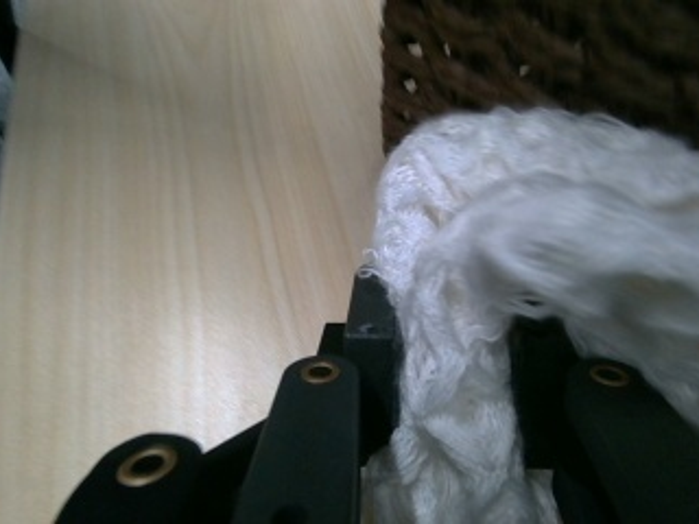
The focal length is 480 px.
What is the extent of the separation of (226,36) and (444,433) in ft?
0.62

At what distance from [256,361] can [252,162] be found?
0.07 metres

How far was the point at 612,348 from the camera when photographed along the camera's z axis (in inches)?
2.73

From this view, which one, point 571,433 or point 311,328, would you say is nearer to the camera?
point 571,433

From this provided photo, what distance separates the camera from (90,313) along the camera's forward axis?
143 mm

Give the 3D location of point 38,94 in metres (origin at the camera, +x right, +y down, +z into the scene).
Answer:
(-0.116, -0.063, 0.187)

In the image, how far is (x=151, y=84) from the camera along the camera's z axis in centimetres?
19.0

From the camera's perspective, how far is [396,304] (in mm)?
84

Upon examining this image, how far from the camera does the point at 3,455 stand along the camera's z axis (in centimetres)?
12.5

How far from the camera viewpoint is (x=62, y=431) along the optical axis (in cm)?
12.7

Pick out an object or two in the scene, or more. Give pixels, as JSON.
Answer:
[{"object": "white cloth", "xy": [584, 284]}]

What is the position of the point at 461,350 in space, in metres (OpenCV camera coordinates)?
(0.018, 0.014, 0.075)

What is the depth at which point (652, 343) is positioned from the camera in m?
0.07

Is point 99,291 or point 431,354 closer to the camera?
point 431,354

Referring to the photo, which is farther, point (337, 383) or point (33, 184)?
point (33, 184)

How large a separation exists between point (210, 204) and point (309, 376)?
0.10m

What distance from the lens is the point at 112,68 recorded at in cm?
19.5
